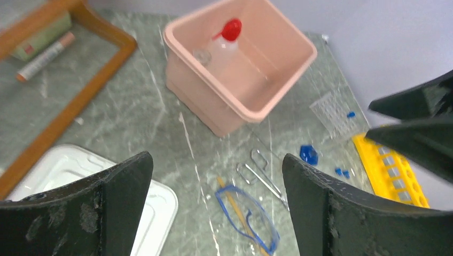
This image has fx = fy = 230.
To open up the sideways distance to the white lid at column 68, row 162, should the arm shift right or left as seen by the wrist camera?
right

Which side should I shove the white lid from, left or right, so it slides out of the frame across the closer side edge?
right

